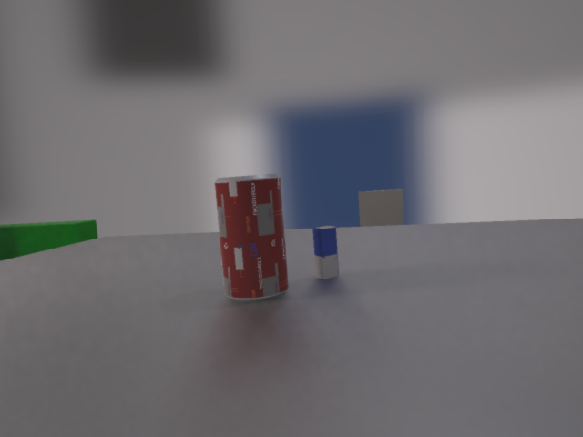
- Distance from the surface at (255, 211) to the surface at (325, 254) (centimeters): 11.4
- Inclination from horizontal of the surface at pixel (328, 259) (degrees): 90
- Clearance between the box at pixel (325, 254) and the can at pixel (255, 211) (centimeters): 4.7
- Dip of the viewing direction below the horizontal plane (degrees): 6
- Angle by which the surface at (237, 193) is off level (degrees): 90
